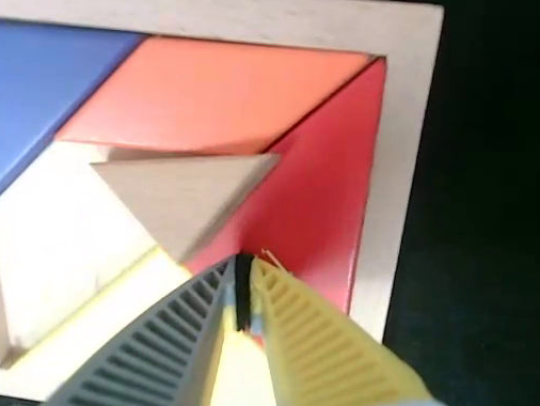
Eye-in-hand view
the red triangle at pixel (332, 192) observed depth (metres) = 0.11
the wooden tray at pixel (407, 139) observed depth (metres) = 0.11
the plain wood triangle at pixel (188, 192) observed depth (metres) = 0.12
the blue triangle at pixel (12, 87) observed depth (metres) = 0.11
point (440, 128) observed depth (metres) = 0.11
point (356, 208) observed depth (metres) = 0.12
